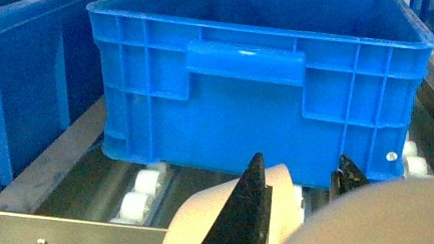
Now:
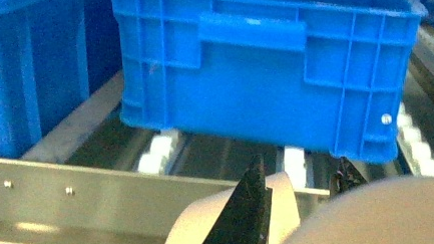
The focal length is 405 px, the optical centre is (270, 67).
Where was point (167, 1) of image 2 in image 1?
[152, 27]
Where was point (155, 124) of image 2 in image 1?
[140, 157]
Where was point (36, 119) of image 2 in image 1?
[6, 159]
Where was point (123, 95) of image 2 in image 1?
[106, 126]
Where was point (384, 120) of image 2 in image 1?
[389, 158]
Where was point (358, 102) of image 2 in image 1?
[361, 138]
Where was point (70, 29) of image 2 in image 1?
[46, 56]
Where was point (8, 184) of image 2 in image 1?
out of view
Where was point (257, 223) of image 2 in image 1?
on the gripper
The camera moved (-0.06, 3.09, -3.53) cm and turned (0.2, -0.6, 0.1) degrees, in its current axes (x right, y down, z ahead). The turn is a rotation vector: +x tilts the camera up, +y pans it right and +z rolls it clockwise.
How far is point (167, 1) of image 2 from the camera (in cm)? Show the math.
Match in image 1: (152, 27)
Lens distortion: small
With the camera's turn undone = (152, 27) rotated by (-0.2, 0.6, -0.1) degrees = (157, 29)
Shift in y = 29 - 1 = 28 px
Pixels from centre = 29 - 67 = -38 px
Depth = (focal length * move down - pixels from centre * move ahead) / shift = (405 * 3.09 - (-38) * (-3.53)) / 28 = (1251.45 - 134.14) / 28 = 1117.31 / 28 = 39.9 cm
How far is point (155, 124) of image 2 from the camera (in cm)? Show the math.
Match in image 1: (140, 157)
Lens distortion: small
With the camera's turn undone = (140, 157) rotated by (-0.2, 0.6, -0.1) degrees = (145, 158)
Shift in y = 158 - 124 = 34 px
Pixels from centre = 158 - 67 = 91 px
Depth = (focal length * move down - pixels from centre * move ahead) / shift = (405 * 3.09 - 91 * (-3.53)) / 34 = (1251.45 - (-321.23)) / 34 = 1572.68 / 34 = 46.3 cm
